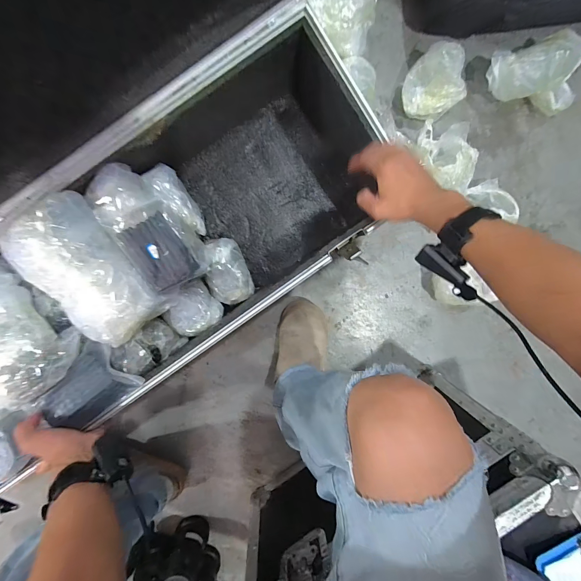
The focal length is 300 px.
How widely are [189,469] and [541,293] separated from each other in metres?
0.824

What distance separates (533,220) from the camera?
2.418 feet

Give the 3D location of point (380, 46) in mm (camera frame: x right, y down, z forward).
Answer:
(199, -542, 658)

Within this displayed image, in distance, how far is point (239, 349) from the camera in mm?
727

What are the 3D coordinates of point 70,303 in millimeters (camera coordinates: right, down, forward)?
(-337, 20, 454)

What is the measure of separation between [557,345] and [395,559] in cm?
23.7

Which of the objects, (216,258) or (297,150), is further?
(297,150)

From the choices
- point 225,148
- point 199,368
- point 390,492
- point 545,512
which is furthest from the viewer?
point 199,368

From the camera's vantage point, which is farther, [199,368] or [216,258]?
[199,368]

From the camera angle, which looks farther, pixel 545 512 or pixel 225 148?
pixel 225 148

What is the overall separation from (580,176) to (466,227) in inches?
26.22

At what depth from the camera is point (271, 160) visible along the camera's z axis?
644 millimetres

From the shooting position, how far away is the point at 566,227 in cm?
74.2

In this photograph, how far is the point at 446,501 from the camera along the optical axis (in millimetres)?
226

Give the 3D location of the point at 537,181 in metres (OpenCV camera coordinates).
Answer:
(0.607, -0.269, 0.728)

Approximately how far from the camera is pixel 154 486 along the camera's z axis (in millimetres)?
636

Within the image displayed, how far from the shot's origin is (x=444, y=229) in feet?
1.200

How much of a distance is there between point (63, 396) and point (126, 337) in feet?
0.428

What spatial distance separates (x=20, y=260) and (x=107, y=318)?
0.489 ft

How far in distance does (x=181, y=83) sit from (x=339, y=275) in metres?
0.479

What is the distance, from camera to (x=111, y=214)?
465mm

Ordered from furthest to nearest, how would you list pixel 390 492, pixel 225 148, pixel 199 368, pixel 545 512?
pixel 199 368, pixel 225 148, pixel 545 512, pixel 390 492

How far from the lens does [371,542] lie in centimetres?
25.7
